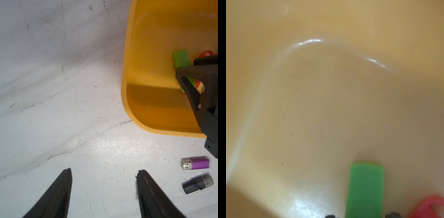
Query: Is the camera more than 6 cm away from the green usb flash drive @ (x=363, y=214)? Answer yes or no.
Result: yes
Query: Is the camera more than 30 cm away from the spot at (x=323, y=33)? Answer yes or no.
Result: no
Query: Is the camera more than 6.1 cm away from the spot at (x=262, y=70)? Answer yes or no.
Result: yes
